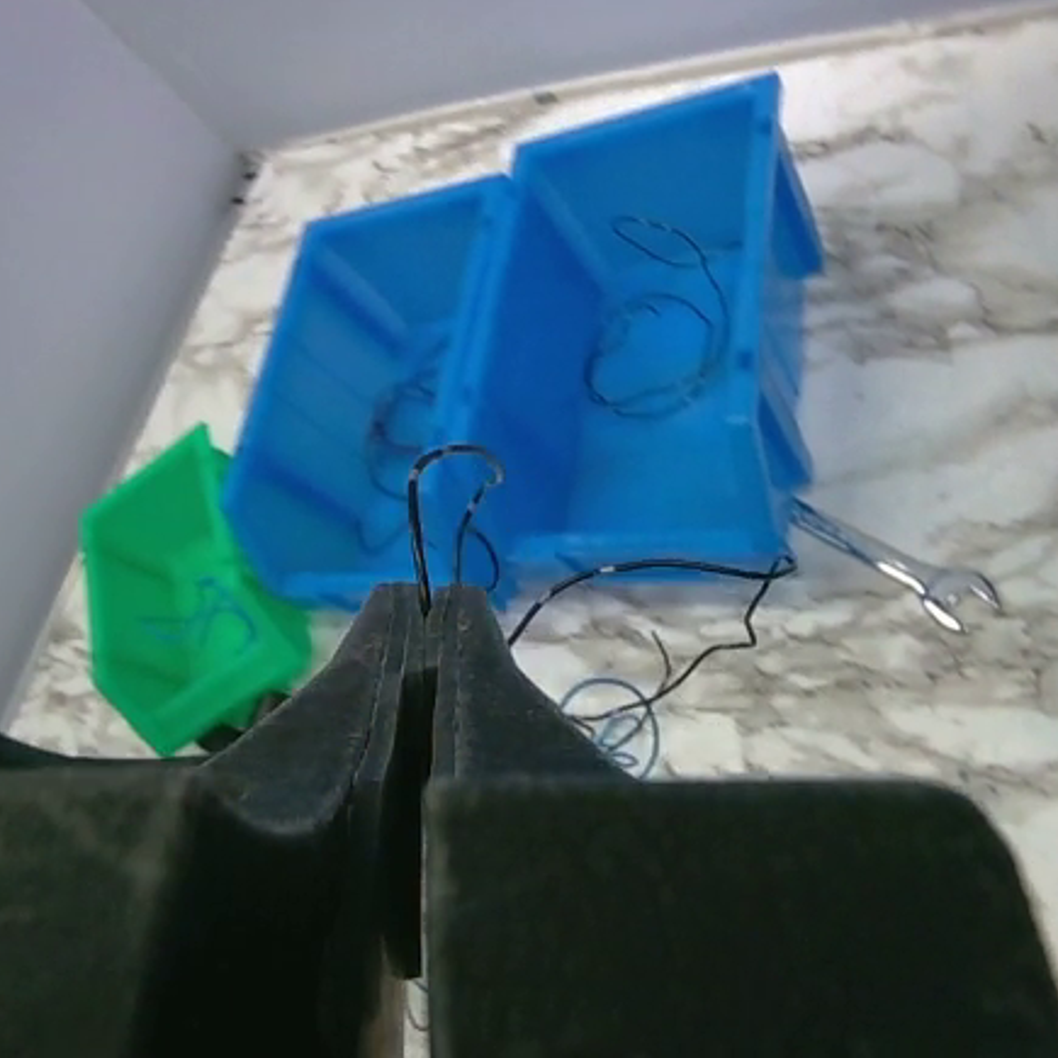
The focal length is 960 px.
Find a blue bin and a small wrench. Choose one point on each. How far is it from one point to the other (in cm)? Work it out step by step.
Blue bin: at (383, 290), depth: about 65.8 cm
Small wrench: at (940, 584), depth: about 43.9 cm
Gap in the image plane: about 33.0 cm
Depth gap = 65.8 - 43.9 = 21.9 cm
Straight-line distance = sqrt(gap in the image plane^2 + depth gap^2) = sqrt(33.0^2 + 21.9^2) = 39.6 cm
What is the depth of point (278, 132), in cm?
91.2
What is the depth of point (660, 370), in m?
0.56
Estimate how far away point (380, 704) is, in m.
0.09
